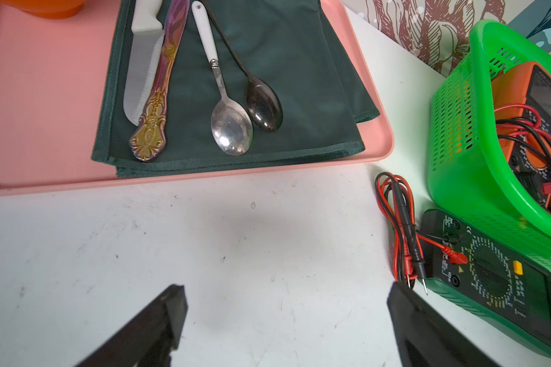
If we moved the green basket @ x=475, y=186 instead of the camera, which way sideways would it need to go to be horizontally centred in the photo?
Left.
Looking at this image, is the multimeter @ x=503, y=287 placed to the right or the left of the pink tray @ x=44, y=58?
Right.
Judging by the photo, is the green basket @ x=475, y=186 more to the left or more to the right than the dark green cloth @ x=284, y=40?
Right.
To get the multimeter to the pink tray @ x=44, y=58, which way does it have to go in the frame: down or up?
Up.
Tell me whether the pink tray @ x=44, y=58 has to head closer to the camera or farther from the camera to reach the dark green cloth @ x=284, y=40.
Farther.
